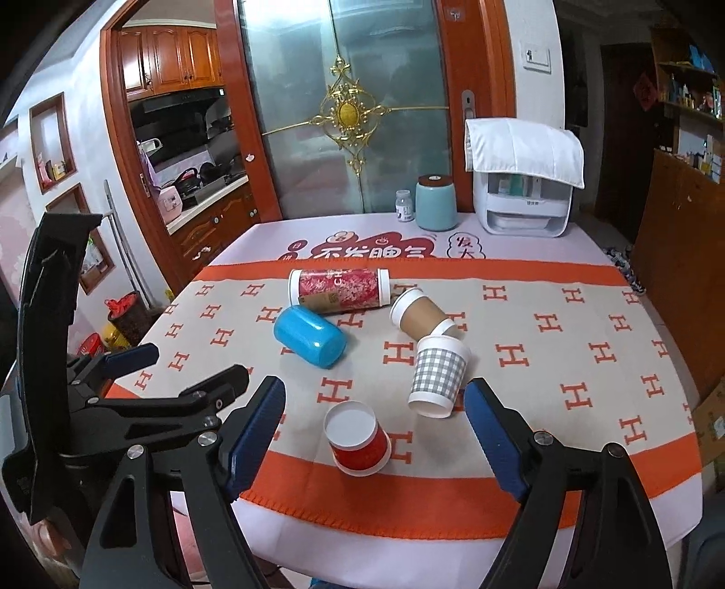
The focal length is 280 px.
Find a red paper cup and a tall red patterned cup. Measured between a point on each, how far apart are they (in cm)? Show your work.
Red paper cup: pixel (358, 440), depth ≈ 25.0 cm
Tall red patterned cup: pixel (323, 291), depth ≈ 46.2 cm
Gap across the image ≈ 17.4 cm
Depth gap = 46.2 − 25.0 = 21.2 cm
Total distance = √(gap across the image² + depth gap²) = √(17.4² + 21.2²) = 27.4 cm
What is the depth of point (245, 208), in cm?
189.3
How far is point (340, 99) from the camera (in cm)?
65.7
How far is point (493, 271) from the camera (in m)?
0.55
